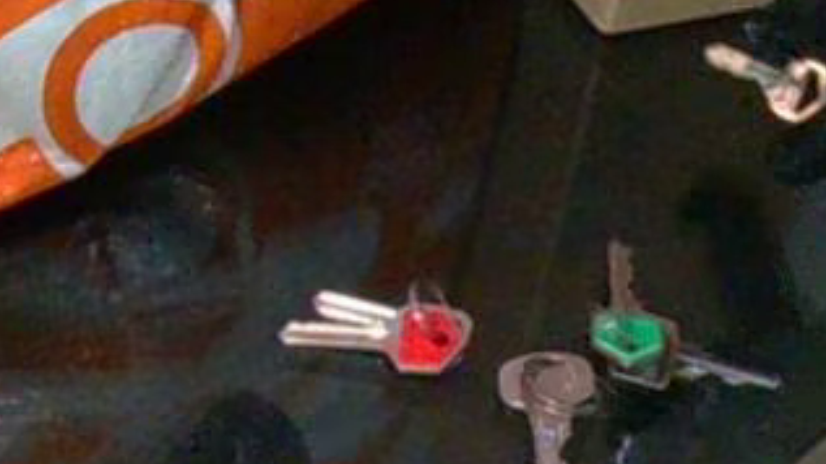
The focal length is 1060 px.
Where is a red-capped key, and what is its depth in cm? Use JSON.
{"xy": [423, 334], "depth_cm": 30.0}
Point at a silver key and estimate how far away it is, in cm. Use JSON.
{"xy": [551, 387], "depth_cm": 29.6}
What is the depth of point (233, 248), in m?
0.315
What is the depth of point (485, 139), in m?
0.358
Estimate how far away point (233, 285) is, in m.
0.308
